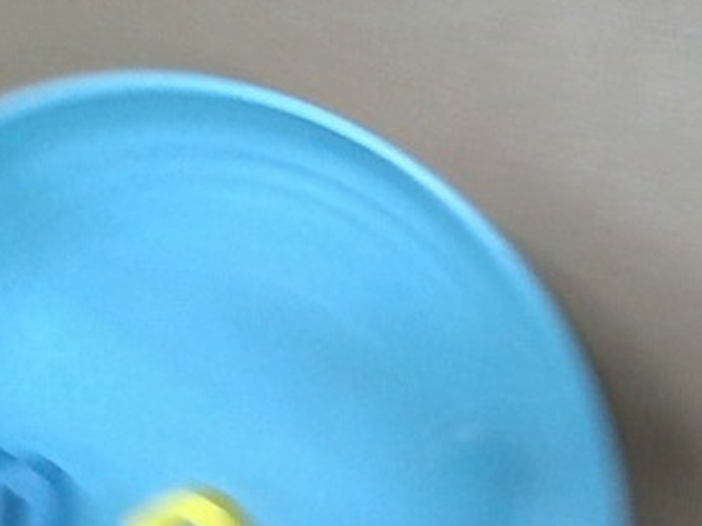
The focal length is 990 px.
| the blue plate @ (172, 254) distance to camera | 23.5cm. |
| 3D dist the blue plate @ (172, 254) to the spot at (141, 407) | 3.8cm. |
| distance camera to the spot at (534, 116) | 21.9cm. |
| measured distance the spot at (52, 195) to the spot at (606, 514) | 14.2cm. |
